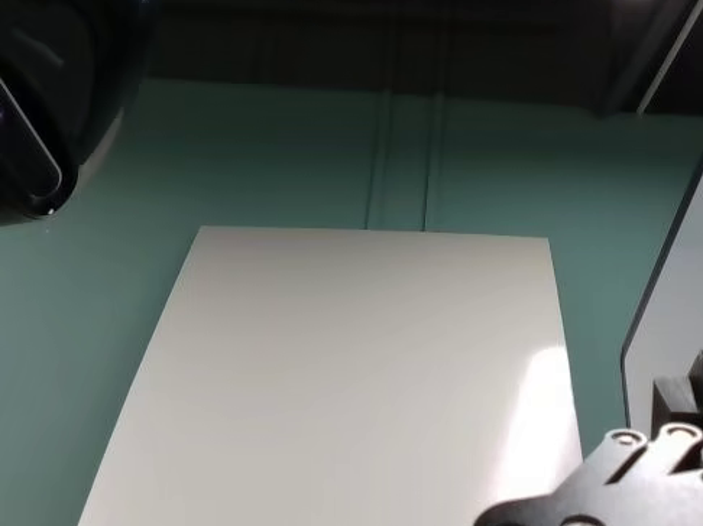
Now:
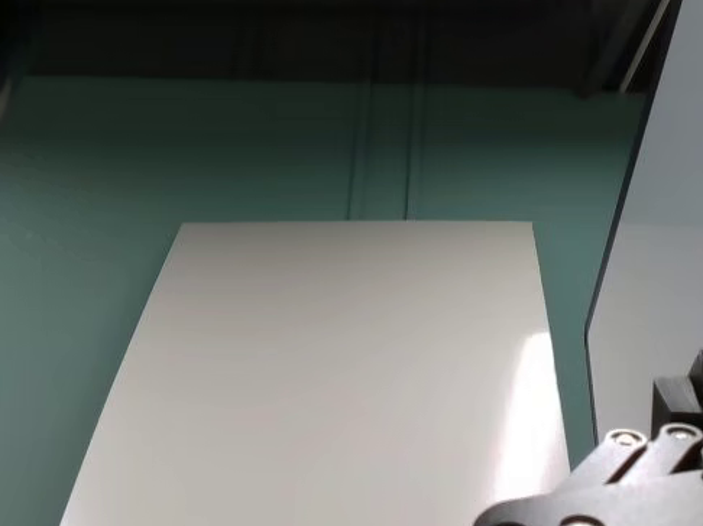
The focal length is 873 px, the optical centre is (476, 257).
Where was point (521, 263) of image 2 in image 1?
[538, 279]
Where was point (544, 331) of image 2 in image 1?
[558, 347]
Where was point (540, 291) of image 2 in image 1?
[556, 307]
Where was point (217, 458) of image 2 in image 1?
[235, 461]
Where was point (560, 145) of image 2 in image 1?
[577, 163]
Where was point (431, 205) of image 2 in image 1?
[449, 218]
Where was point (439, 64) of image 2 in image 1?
[459, 77]
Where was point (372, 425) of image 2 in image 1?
[389, 434]
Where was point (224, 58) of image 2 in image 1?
[247, 62]
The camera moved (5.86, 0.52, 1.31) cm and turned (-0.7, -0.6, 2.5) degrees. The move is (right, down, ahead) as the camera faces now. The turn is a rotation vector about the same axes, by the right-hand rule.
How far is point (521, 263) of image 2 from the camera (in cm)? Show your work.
Same point in image 1: (538, 279)
Lens distortion: small
Without the rotation = (538, 279) rotated by (0.7, 0.6, -2.5) degrees = (548, 265)
Shift in x = 548 - 521 = 27 px
Pixels from centre = 548 - 476 = 72 px
Depth = (focal length × move right - pixels from centre × move ahead) / shift = (873 × 5.86 - 72 × 1.31) / 27 = (5115.78 - 94.32) / 27 = 5021.46 / 27 = 186.0 cm
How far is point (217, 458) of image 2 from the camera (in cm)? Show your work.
Same point in image 1: (235, 461)
Lens distortion: small
Without the rotation = (235, 461) rotated by (0.7, 0.6, -2.5) degrees = (254, 459)
Shift in x = 254 - 217 = 37 px
Pixels from centre = 254 - 476 = -222 px
Depth = (focal length × move right - pixels from centre × move ahead) / shift = (873 × 5.86 - (-222) × 1.31) / 37 = (5115.78 - (-290.82)) / 37 = 5406.6 / 37 = 146.1 cm
